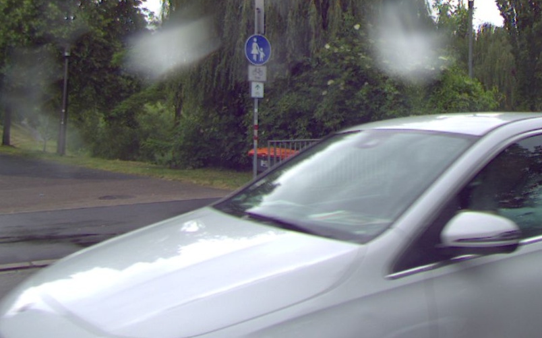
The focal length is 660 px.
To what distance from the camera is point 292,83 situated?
16847mm

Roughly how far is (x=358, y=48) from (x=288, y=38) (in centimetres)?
193

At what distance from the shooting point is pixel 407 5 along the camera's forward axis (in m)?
17.0

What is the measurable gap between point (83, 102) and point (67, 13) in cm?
400

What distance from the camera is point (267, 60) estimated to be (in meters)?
16.5

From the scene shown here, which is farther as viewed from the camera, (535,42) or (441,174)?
(535,42)

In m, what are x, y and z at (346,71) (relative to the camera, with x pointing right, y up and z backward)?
(1.74, 2.16, -15.06)

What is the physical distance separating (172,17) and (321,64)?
18.9 ft

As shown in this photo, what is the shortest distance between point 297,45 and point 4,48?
1699 cm

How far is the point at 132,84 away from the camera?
30.1 m

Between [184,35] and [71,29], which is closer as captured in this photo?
[184,35]

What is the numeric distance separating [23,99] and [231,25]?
29.1m

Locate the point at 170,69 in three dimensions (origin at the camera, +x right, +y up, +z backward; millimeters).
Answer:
(-2993, 2858, -19712)

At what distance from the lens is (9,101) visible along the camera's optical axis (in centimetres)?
4300

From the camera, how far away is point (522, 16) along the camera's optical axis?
67.5 meters

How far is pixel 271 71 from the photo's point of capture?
1639 cm

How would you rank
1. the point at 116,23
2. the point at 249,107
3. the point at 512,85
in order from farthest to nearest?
the point at 512,85 > the point at 116,23 > the point at 249,107

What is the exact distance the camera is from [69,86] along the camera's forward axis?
3122 centimetres

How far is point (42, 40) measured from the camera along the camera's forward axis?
32.7 metres

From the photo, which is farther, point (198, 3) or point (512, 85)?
point (512, 85)

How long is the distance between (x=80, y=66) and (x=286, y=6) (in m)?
20.2

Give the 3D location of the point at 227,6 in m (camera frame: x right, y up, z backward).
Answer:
(-1.15, 4.13, -17.29)

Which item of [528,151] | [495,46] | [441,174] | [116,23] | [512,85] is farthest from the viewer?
[512,85]
